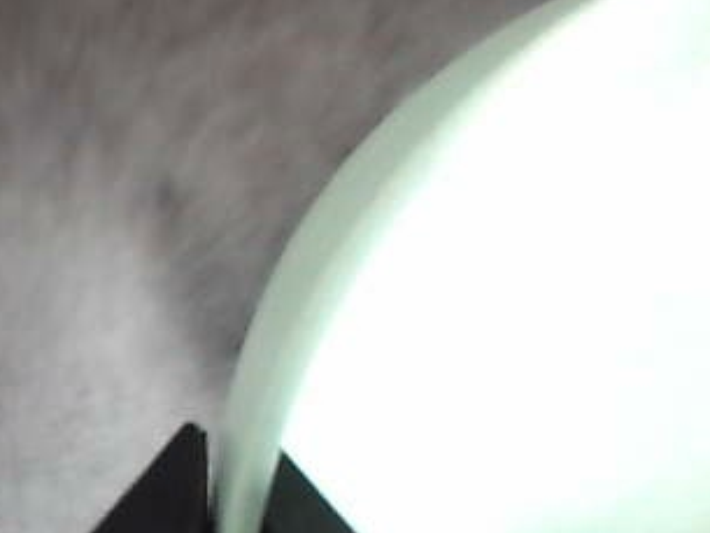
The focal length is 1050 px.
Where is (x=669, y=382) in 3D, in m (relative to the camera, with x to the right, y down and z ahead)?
(0.045, 0.017, 0.162)

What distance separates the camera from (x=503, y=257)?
14.2 cm

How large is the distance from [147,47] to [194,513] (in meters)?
0.080

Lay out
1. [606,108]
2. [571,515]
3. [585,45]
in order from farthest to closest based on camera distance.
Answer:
[571,515], [606,108], [585,45]

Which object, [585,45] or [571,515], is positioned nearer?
[585,45]

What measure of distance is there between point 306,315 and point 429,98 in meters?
0.030

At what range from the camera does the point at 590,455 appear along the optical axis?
0.523 feet

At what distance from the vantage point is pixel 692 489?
164mm

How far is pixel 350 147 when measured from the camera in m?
0.168

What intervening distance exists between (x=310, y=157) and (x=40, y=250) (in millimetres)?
45

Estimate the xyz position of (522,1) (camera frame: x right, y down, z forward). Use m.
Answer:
(0.027, -0.043, 0.172)

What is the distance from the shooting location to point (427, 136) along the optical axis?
0.097 metres

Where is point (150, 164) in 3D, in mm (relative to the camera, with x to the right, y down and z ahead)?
(-31, -16, 158)

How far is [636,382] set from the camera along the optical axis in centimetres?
16.0

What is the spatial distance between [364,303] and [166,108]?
0.048 m

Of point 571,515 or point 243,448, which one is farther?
point 571,515

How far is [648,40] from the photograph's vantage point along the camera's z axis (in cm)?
12.8

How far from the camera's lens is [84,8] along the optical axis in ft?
0.488

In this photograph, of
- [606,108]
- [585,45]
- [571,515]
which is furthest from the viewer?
[571,515]

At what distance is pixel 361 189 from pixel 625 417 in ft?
0.235

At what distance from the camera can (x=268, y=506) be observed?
0.100 m

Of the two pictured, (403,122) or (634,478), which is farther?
(634,478)

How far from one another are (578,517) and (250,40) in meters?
0.084
